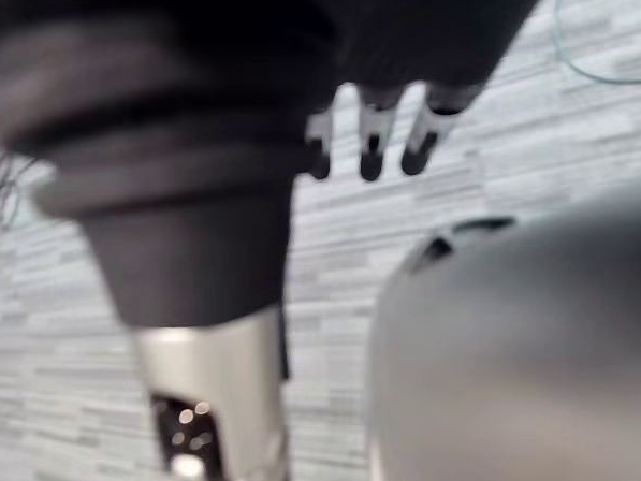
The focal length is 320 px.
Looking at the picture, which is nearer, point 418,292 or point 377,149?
point 418,292

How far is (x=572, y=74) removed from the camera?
1.783 feet

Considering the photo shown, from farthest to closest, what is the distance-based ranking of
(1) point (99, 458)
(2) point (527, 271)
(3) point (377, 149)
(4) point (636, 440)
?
1. (1) point (99, 458)
2. (3) point (377, 149)
3. (2) point (527, 271)
4. (4) point (636, 440)

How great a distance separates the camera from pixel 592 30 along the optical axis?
1.799 feet

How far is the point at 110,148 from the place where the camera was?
4.7cm

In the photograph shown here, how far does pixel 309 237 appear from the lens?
718mm

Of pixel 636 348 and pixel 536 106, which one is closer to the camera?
pixel 636 348

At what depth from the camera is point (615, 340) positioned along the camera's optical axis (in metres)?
0.067

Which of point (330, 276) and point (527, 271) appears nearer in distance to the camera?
point (527, 271)

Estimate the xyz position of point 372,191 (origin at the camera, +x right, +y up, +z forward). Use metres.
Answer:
(0.106, 0.101, 0.672)

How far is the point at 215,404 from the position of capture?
0.054m

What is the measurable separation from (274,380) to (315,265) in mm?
631

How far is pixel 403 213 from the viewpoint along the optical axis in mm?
623

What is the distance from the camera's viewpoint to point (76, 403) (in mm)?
1006

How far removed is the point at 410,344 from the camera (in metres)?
0.081

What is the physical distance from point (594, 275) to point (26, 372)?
1.756m

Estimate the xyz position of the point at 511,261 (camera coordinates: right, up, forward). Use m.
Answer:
(0.051, -0.006, 0.086)

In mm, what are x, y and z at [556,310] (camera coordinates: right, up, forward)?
(55, -16, 75)

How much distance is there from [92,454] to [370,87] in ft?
4.058

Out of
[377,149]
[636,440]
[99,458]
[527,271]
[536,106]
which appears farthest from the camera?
[99,458]

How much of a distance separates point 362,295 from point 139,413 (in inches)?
27.70

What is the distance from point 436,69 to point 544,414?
80 mm

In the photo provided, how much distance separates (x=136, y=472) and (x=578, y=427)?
3.436ft
